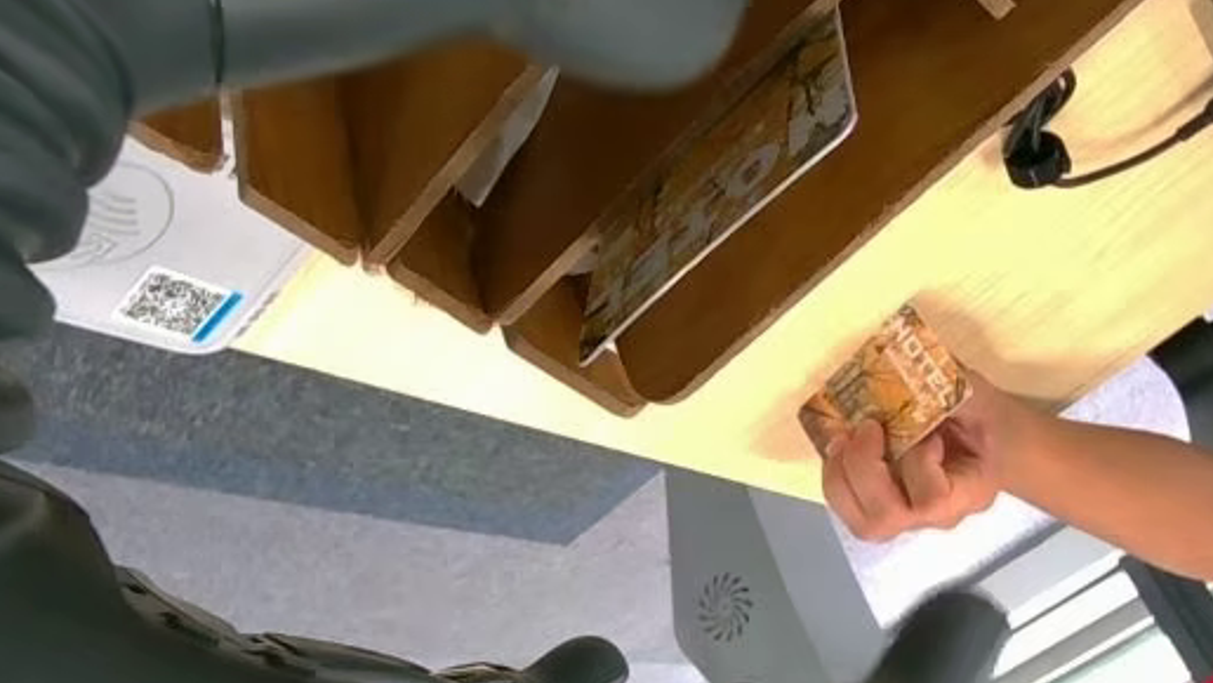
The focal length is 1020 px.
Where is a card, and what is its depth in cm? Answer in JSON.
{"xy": [900, 385], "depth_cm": 45.8}
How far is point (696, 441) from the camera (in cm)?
48.2
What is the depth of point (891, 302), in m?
0.435
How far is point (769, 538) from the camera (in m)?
1.320
